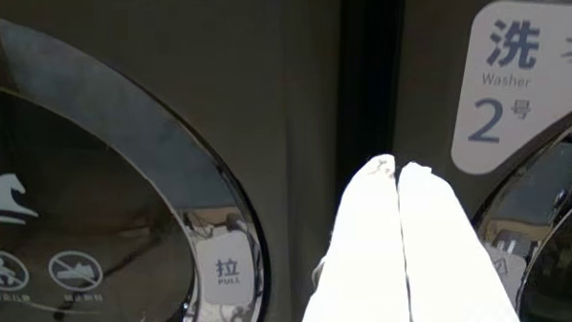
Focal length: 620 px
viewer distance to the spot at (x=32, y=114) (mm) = 556
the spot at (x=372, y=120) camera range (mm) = 580
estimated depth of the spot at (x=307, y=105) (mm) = 540
